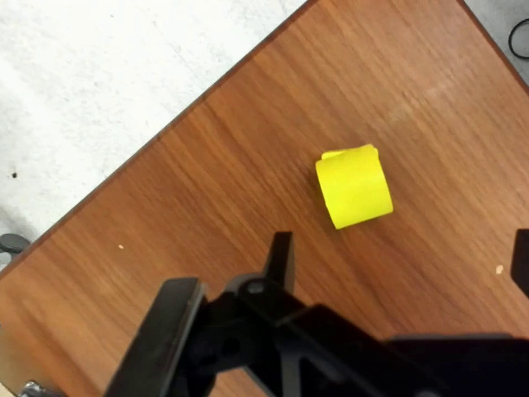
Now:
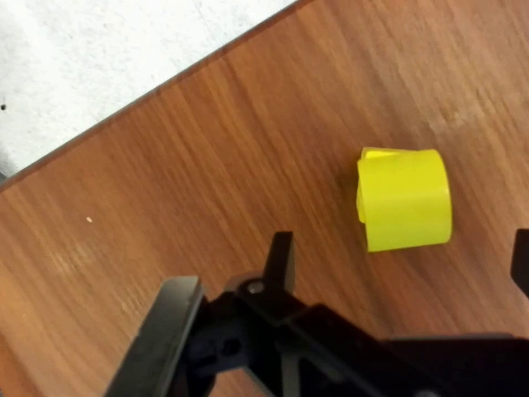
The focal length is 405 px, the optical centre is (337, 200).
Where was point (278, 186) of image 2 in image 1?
[263, 194]
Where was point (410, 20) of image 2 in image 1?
[340, 48]
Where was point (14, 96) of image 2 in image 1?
[23, 164]
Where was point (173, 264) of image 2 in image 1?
[192, 270]
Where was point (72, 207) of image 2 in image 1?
[106, 239]
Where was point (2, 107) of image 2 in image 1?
[13, 175]
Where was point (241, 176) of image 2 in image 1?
[233, 191]
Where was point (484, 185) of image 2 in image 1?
[423, 164]
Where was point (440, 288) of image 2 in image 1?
[405, 252]
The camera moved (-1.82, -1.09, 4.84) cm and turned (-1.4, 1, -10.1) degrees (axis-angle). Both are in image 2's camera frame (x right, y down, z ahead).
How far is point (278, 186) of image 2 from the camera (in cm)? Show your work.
Same point in image 1: (263, 194)
Lens distortion: small
With the camera's turn undone = (263, 194) rotated by (1.4, -1, 10.1) degrees = (259, 171)
Shift in x = 259 − 278 = -19 px
Pixels from centre = 259 − 337 = -78 px
Depth = (focal length × move right − pixels from centre × move ahead) / shift = (405 × (-1.82) − (-78) × 4.84) / (-19) = (-737.1 − (-377.52)) / (-19) = -359.58 / (-19) = 18.9 cm
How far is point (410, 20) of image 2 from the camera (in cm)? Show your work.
Same point in image 1: (340, 48)
Lens distortion: small
With the camera's turn undone = (340, 48) rotated by (1.4, -1, 10.1) degrees = (361, 39)
Shift in x = 361 − 410 = -49 px
Pixels from centre = 361 − 337 = 24 px
Depth = (focal length × move right − pixels from centre × move ahead) / shift = (405 × (-1.82) − 24 × 4.84) / (-49) = (-737.1 − 116.16) / (-49) = -853.26 / (-49) = 17.4 cm
